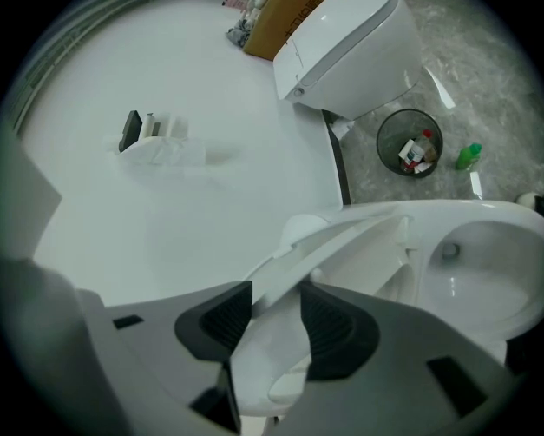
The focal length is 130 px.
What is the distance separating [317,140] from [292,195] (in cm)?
43.4

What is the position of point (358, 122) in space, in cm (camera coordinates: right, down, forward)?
(54.8, -61.0, 62.7)

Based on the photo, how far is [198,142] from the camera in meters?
0.36

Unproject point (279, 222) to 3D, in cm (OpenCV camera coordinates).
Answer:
(3.4, 2.1, 56.9)

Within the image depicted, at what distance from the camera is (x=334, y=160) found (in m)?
0.76

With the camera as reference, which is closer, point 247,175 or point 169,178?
point 169,178

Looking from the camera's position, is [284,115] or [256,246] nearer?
[256,246]

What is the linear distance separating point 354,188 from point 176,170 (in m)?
0.95

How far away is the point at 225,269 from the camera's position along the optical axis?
0.46 m

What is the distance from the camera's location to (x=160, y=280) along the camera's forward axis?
0.36 metres

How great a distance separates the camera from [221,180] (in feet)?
1.56

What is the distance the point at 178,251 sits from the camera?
0.40 metres

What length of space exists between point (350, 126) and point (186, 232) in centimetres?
108.2

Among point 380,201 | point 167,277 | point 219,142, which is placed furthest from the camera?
point 380,201

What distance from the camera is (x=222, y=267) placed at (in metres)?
0.46

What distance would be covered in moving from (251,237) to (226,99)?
668 mm

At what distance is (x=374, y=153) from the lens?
59.4 cm

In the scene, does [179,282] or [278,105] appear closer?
[179,282]

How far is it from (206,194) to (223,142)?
0.23 m

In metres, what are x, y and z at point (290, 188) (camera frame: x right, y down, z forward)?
(0.085, -0.137, 0.603)

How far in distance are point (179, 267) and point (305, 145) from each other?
0.83 m

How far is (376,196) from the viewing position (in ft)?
2.07

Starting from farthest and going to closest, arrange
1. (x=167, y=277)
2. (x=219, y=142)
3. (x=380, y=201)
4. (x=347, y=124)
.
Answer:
(x=347, y=124)
(x=380, y=201)
(x=219, y=142)
(x=167, y=277)
